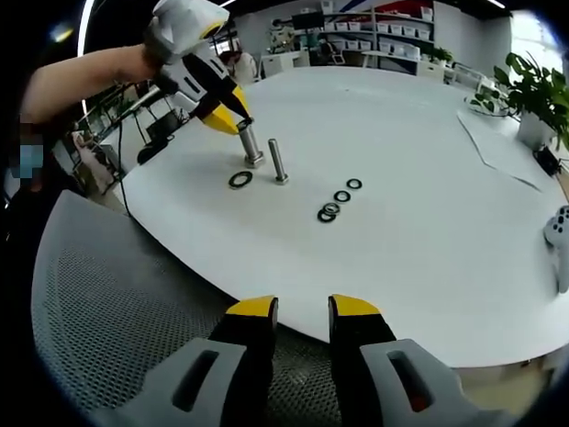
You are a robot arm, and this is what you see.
(1) Tell me the distance from the camera to the surface at [324, 206]. Give it in centimetres.
Solution: Approx. 21.1 cm.
(2) Tell me the distance from the camera to the surface at [230, 81]. Give it in centimetres.
Solution: Approx. 21.2 cm.
(3) Tell me the distance from the camera to the surface at [199, 185]. Give it in centimetres.
Solution: Approx. 28.9 cm.
(4) Tell me the distance from the camera to the surface at [427, 311]. Give it in centimetres.
Solution: Approx. 11.5 cm.
(5) Tell me the distance from the camera to the surface at [362, 146]. Give it in centimetres.
Solution: Approx. 27.4 cm.
(6) Tell me the distance from the camera to the surface at [316, 343]. Give it in centimetres.
Solution: Approx. 12.6 cm.
(7) For this image, determine the depth of the surface at [343, 61]. Give it in centimetres.
Solution: Approx. 328.4 cm.
